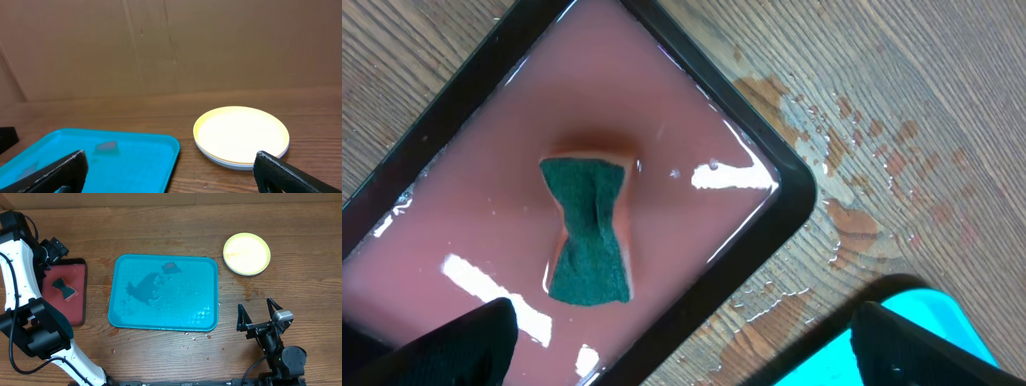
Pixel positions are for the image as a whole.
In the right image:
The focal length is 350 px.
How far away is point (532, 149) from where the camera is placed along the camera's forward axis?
0.208 metres

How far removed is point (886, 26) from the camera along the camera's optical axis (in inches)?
8.80

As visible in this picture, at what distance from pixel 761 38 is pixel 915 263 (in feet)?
0.681

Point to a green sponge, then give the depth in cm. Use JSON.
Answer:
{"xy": [590, 232], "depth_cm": 19.8}

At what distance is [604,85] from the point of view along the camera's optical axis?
204mm

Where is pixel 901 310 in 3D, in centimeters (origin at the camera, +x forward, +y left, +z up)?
(27.2, -17.1, -9.2)

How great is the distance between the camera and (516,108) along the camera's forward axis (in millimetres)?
200

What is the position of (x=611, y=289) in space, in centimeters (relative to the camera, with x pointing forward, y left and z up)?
(20.9, 4.4, -5.7)

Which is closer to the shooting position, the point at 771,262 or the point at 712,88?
the point at 712,88

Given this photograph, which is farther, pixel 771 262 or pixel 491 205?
pixel 771 262

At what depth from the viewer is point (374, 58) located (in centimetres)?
19.2

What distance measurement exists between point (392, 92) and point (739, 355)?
28.8 cm

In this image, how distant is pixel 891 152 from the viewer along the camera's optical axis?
0.803ft

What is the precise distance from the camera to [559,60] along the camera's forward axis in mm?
197

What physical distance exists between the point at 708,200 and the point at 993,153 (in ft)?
0.716

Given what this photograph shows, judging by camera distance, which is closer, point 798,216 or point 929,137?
point 798,216

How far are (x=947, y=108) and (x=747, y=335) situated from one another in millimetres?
219

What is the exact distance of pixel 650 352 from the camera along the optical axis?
239 millimetres
